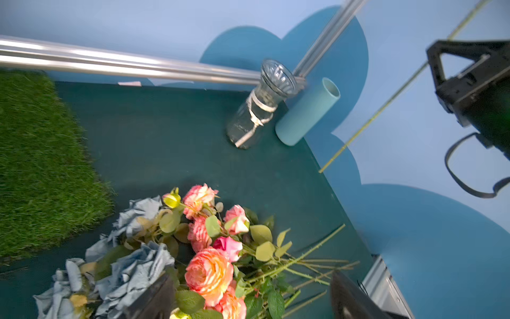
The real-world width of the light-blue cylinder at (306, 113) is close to 8.5 cm.
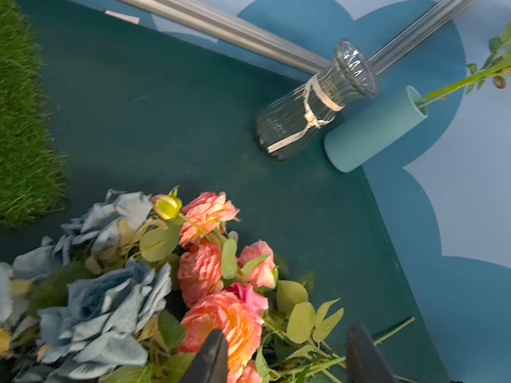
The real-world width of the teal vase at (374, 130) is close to 9.2 cm.
